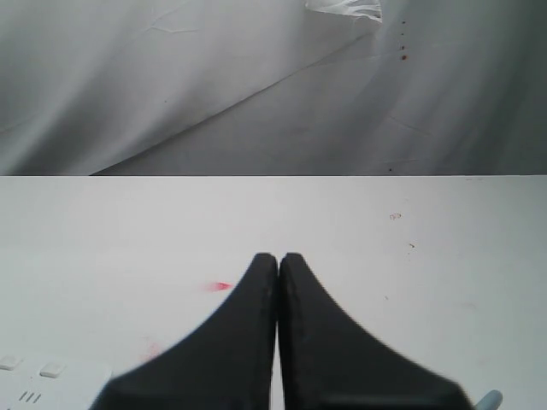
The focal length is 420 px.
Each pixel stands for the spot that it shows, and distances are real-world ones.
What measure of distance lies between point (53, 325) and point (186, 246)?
0.514 ft

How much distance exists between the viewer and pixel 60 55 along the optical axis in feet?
2.862

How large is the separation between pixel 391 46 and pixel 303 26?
16.4cm

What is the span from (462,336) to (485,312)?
0.039m

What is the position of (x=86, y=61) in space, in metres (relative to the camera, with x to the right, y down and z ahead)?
(-0.380, -0.259, 0.868)

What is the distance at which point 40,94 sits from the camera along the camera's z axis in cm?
91.4

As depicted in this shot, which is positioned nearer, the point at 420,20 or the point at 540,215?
the point at 540,215

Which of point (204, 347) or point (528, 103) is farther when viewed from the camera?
point (528, 103)

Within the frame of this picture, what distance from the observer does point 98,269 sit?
0.471 m

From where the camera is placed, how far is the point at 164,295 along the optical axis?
42.5 centimetres

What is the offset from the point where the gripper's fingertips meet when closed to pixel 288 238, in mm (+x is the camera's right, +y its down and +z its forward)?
(17, 27, 379)

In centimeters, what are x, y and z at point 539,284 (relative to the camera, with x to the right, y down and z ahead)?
(25.2, 9.2, 40.2)

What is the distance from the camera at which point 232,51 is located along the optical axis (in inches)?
31.99

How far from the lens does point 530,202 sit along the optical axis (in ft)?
1.745

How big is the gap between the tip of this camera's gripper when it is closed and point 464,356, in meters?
0.281

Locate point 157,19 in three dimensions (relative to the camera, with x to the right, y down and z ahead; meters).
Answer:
(-0.221, -0.323, 0.813)

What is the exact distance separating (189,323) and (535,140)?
0.730 metres

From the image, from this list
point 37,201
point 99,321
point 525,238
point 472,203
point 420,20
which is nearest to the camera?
point 99,321

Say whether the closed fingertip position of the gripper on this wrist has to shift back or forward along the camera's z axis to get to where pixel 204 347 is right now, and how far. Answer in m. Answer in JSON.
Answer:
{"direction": "back", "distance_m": 0.052}

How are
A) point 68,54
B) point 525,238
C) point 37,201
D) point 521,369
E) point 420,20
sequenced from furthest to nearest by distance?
point 68,54 > point 420,20 > point 37,201 > point 525,238 > point 521,369

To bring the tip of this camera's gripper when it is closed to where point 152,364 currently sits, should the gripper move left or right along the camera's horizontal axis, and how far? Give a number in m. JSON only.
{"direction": "left", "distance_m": 0.019}

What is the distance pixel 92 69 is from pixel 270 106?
376 mm

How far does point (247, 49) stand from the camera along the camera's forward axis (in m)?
0.806

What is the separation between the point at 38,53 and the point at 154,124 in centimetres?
27.3

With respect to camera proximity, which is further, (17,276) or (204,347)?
(17,276)

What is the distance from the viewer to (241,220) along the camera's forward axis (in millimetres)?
542

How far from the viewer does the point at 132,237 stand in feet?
1.733
